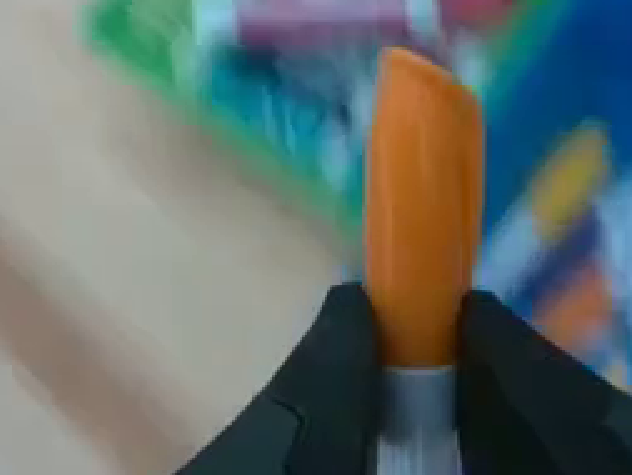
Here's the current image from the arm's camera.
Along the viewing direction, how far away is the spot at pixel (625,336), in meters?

About 0.245m from the camera.

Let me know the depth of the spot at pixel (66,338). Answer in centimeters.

33.1cm, roughly.

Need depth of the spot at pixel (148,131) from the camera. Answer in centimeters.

Approximately 34.7cm.

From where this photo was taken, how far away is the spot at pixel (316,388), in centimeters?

The spot at pixel (316,388) sits about 7.8cm away.

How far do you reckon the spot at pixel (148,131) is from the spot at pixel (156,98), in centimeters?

1.5cm or so.

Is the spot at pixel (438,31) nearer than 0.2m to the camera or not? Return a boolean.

false

